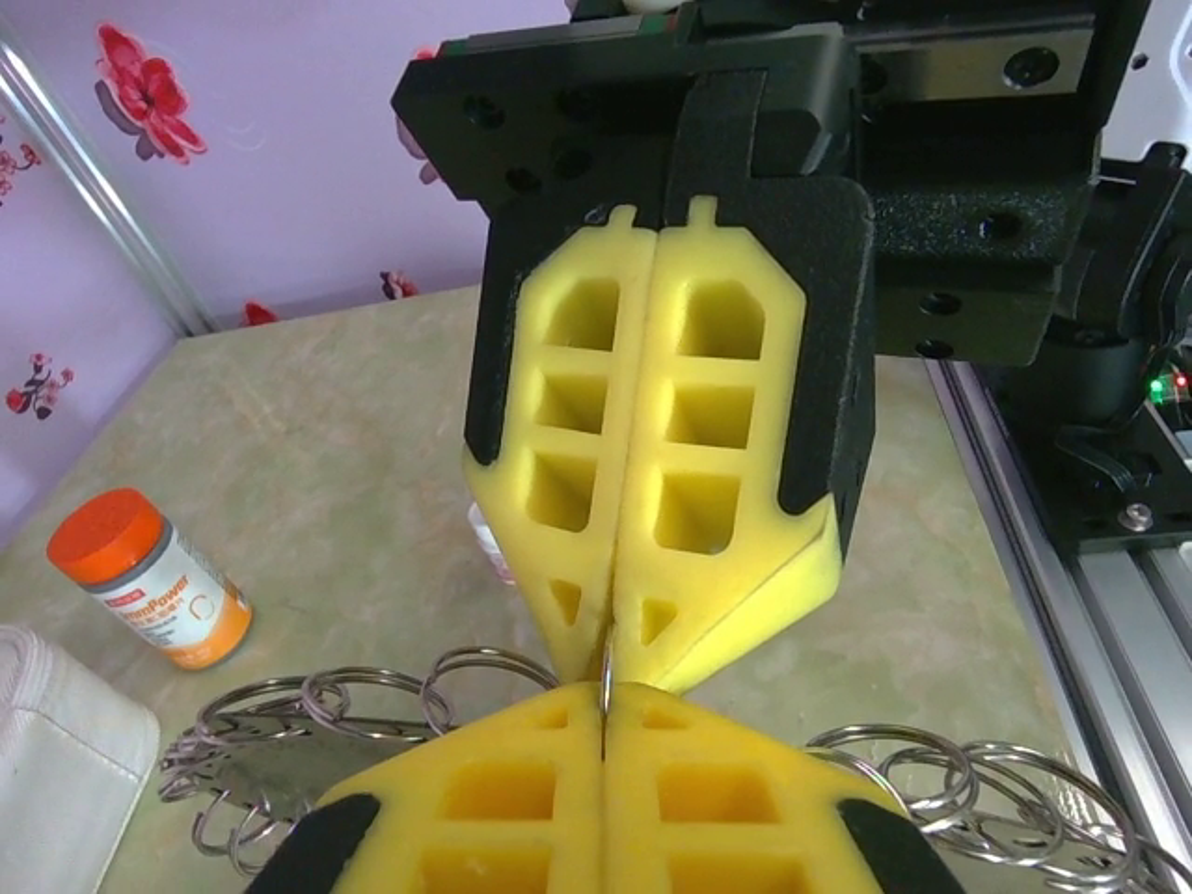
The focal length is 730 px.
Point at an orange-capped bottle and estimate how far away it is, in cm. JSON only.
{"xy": [118, 548], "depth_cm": 36.8}
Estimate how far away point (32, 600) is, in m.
0.521
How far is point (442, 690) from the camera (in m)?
0.383
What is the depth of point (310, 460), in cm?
56.2
